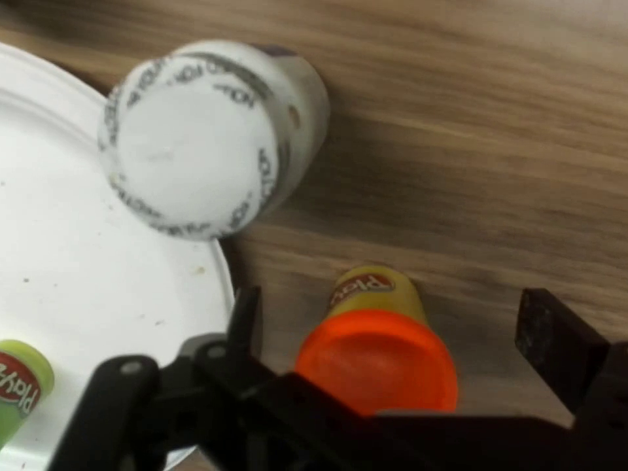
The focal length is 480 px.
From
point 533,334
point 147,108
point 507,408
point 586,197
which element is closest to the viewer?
point 147,108

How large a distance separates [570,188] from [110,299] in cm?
19.4

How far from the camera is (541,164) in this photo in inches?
6.80

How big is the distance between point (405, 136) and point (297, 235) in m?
0.06

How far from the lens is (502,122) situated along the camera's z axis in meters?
0.17

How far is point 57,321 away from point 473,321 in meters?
0.19

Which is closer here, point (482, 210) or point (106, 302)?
point (482, 210)

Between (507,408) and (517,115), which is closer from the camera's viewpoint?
(517,115)

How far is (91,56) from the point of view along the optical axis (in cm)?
17.9

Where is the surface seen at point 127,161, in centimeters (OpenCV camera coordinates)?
(-4.0, -1.6, 10.2)

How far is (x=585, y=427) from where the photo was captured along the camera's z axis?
0.09m

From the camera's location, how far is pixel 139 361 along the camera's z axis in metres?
0.11

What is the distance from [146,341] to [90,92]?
113 millimetres

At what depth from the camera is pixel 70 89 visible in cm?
16.7

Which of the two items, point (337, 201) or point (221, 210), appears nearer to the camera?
point (221, 210)

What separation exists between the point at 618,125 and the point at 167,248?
0.547ft

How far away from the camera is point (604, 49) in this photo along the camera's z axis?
0.516 ft

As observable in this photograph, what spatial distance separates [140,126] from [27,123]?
114 mm

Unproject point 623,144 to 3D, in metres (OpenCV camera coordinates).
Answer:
(0.105, -0.031, 0.167)

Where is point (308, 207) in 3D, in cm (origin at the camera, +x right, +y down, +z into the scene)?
(-0.2, -1.1, 19.0)

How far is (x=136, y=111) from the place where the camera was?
3.87 inches

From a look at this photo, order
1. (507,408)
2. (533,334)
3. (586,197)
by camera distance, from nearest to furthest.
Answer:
(533,334), (586,197), (507,408)

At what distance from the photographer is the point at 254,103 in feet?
0.31
